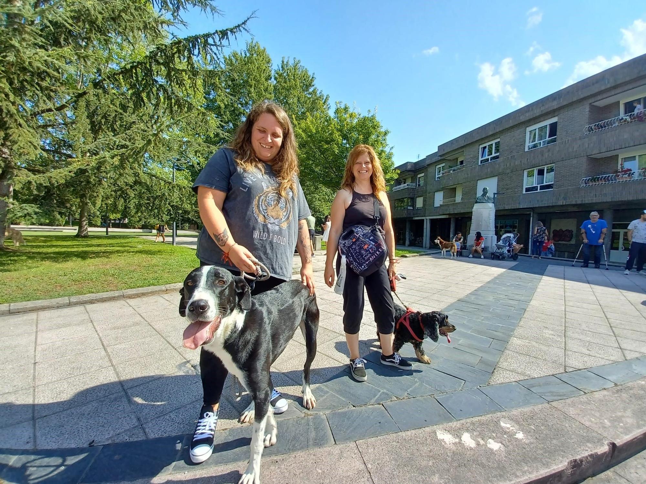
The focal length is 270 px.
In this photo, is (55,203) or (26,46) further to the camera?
(55,203)

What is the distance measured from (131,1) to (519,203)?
79.1 feet

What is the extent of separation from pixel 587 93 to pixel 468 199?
400 inches

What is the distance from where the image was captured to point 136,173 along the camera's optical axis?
377 inches

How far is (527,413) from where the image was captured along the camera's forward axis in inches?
80.9

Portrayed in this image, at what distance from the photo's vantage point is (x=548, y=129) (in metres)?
19.3

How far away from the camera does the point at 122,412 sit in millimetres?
2029

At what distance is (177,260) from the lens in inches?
374

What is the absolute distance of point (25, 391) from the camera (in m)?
2.25

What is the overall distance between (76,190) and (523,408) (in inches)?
448

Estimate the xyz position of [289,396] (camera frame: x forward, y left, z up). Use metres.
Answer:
(2.27, 0.28, -1.30)

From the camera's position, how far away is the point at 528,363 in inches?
114

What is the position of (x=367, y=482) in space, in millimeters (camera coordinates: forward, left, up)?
(1478, -242, -1311)

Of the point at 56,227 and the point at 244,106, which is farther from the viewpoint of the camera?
the point at 56,227

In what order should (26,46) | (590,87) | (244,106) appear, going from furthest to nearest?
(244,106) → (590,87) → (26,46)

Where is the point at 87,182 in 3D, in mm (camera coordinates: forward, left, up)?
(8016, 6942, 1749)

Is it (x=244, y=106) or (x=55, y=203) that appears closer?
(x=55, y=203)

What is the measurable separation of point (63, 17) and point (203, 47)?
3755 millimetres

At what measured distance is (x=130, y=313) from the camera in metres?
4.32

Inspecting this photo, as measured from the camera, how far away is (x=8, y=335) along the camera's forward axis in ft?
11.0

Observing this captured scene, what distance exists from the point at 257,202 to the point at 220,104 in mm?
11307

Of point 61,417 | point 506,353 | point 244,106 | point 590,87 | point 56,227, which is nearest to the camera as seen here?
point 61,417

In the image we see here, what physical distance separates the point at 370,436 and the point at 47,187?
10982mm
